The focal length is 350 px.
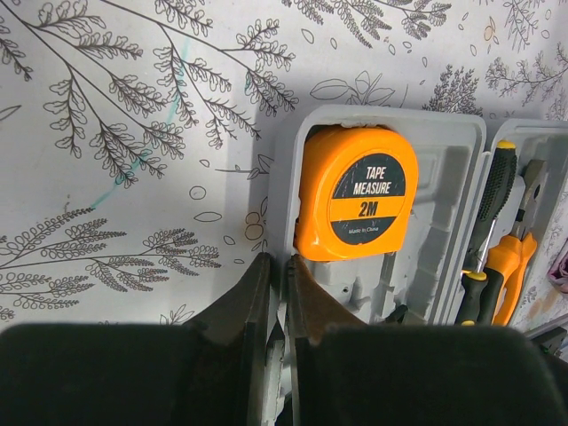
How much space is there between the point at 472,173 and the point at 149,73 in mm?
165

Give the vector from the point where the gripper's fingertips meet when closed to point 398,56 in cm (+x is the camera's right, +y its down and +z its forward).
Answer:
(5.6, -9.4, 1.2)

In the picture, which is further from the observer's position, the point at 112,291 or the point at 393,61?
the point at 393,61

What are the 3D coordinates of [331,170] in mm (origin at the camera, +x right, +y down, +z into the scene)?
(17, -17, 127)

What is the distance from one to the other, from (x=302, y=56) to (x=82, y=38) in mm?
76

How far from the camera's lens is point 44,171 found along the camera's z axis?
0.339ft

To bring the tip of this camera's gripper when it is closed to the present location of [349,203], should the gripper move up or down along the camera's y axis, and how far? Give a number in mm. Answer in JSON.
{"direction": "up", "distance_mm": 24}

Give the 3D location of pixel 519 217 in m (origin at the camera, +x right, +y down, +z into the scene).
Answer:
(0.168, 0.000, 0.246)

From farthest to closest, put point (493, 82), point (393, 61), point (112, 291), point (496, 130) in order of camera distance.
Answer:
point (493, 82)
point (496, 130)
point (393, 61)
point (112, 291)

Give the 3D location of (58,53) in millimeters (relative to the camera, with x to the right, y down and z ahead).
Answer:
(-64, -46, 96)

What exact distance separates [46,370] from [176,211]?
10.2 centimetres

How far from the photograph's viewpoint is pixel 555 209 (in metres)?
0.27

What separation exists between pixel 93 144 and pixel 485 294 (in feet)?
0.87

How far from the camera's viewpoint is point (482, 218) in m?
0.20

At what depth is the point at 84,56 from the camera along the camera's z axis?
3.90 inches

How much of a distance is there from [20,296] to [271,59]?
0.12 meters

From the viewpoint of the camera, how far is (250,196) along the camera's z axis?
0.14 metres

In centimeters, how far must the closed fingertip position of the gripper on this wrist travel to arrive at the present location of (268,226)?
1.5

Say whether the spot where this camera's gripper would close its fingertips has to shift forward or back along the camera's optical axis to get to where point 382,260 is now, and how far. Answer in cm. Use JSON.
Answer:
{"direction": "forward", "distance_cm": 4.2}

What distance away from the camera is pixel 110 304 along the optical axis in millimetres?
128

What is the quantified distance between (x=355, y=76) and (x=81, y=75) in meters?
0.11

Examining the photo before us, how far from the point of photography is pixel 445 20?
0.556ft

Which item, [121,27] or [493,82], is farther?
[493,82]

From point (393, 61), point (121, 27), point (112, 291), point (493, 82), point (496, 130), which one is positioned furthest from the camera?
point (493, 82)

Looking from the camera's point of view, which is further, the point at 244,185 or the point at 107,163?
the point at 244,185

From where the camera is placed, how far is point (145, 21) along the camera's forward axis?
0.10 m

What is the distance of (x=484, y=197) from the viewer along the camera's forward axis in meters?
0.20
